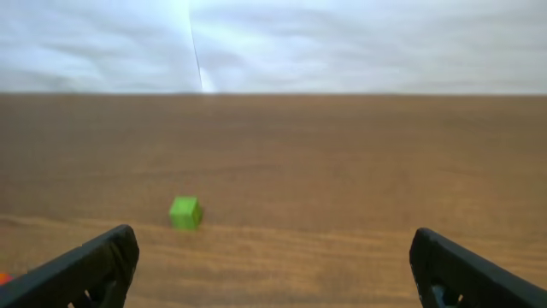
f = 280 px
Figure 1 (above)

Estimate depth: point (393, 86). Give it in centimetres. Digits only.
61.9
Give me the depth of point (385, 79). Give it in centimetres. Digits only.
61.0
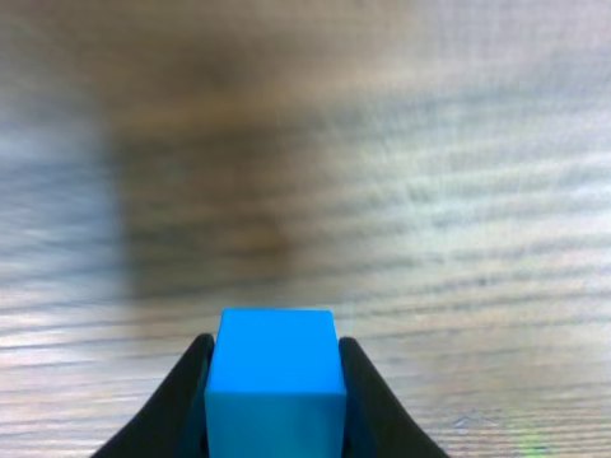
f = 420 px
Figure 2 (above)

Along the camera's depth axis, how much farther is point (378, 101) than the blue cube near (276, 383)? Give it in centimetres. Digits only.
2.7
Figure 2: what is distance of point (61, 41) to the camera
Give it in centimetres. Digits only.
9.1
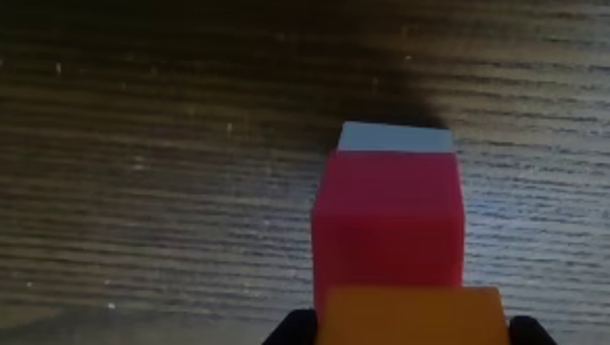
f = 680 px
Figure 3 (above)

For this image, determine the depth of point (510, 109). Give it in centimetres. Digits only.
15.6
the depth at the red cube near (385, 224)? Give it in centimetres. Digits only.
11.6
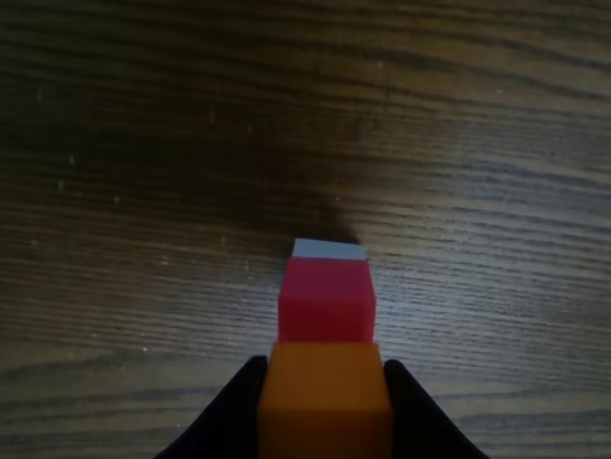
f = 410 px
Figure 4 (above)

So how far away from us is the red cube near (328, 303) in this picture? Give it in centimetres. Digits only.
11.2
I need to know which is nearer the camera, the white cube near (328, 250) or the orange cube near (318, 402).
orange cube
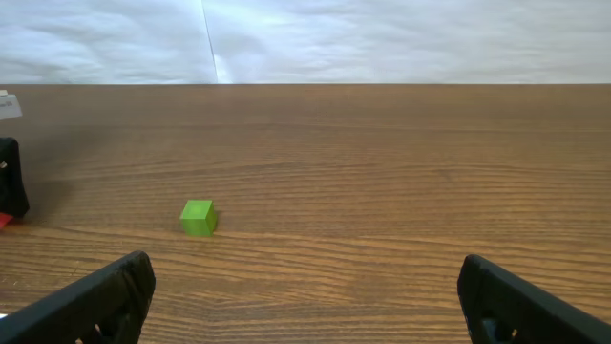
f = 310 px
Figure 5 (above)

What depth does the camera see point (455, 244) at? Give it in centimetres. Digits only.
30.5
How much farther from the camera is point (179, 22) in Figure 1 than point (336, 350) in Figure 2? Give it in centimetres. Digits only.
48.8
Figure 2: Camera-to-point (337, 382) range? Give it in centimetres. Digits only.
7.9
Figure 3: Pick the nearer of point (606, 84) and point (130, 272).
point (606, 84)
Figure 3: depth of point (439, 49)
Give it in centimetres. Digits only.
15.3
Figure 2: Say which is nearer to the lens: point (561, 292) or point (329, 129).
point (329, 129)
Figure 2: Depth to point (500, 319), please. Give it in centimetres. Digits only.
13.3
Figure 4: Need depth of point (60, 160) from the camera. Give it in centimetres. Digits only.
15.2
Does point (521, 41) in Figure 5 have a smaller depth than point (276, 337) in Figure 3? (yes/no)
No
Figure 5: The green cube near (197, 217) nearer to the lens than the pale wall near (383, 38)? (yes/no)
Yes
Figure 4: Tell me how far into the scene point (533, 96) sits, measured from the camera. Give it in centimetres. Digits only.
13.8
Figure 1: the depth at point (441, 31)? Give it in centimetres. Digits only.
54.4
